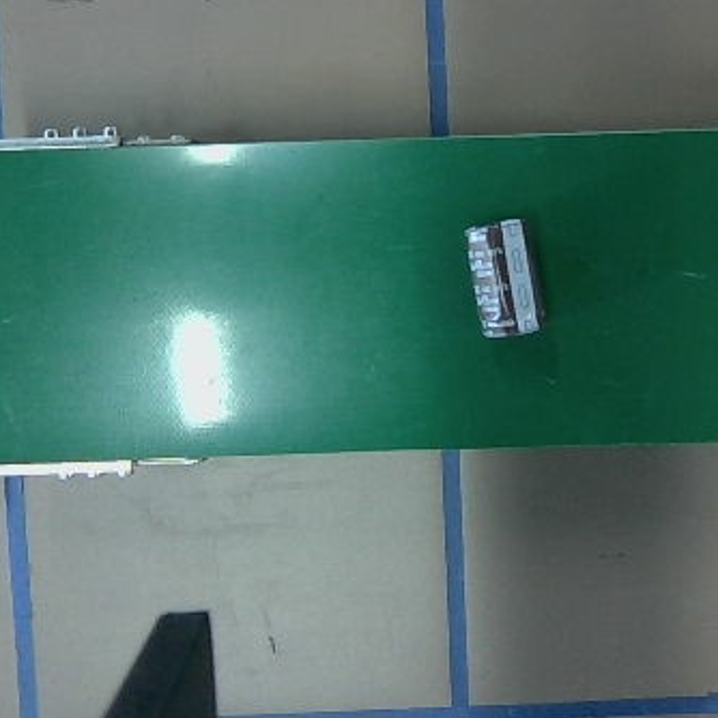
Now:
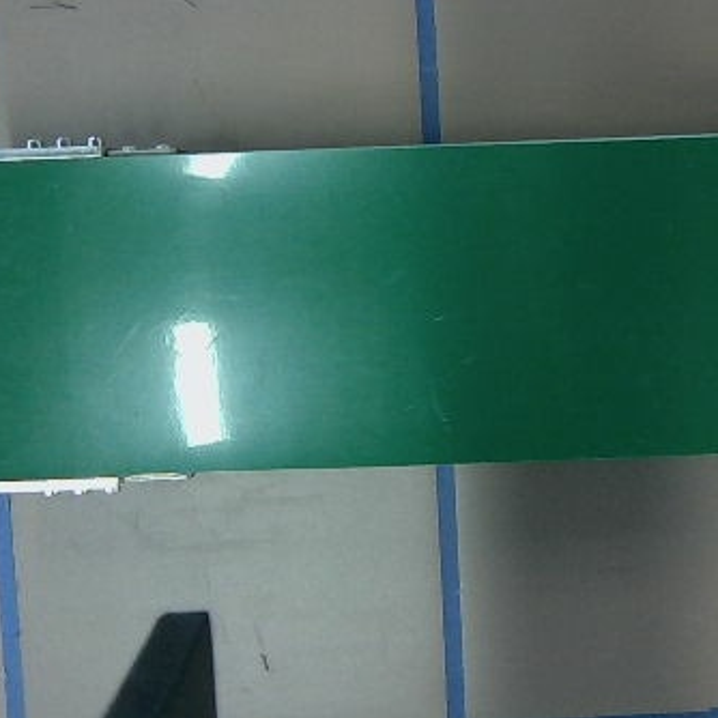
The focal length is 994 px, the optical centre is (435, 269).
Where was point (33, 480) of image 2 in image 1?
[47, 463]
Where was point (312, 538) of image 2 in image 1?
[320, 523]
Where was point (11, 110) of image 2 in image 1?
[27, 101]
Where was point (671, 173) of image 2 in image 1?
[675, 166]
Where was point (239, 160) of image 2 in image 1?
[253, 150]
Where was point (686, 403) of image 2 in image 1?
[688, 391]
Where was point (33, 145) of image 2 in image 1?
[50, 134]
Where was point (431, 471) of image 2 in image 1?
[436, 457]
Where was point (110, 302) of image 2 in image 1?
[124, 288]
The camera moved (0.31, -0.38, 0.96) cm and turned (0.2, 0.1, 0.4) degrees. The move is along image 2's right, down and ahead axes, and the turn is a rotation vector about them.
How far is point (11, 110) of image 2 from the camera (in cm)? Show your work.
In image 1: (27, 101)
Lens distortion: small
Corrected for the turn = (27, 101) rotated by (-0.2, -0.1, -0.4) degrees = (24, 107)
Parallax in x = 24 − 11 = 13 px
Pixels from centre = 24 − 435 = -411 px
Depth = (focal length × move right − pixels from centre × move ahead) ÷ parallax = (994 × 0.31 − (-411) × 0.96) ÷ 13 = (308.14 − (-394.56)) ÷ 13 = 702.7 ÷ 13 = 54.1 cm
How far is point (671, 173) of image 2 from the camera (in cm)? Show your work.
In image 1: (675, 166)
Lens distortion: small
Corrected for the turn = (675, 166) rotated by (-0.2, -0.1, -0.4) degrees = (672, 168)
Parallax in y = 168 − 173 = -5 px, too small to triangulate
Depth ≈ 46.7 cm
